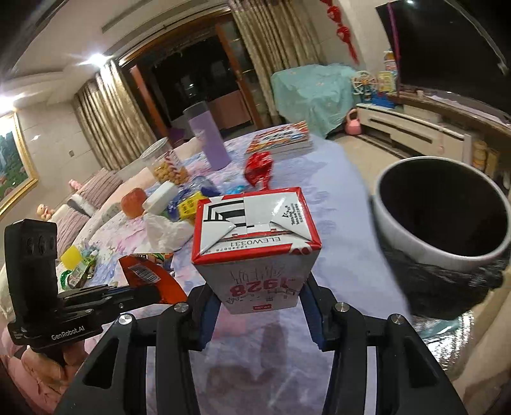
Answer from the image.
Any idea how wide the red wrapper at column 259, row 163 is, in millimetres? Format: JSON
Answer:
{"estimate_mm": 46}
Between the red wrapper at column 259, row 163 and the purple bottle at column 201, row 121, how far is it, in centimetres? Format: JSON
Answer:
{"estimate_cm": 25.2}
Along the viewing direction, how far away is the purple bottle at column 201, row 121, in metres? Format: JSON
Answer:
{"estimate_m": 0.449}
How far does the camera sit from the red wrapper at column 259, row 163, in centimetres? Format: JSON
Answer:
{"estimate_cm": 32.4}
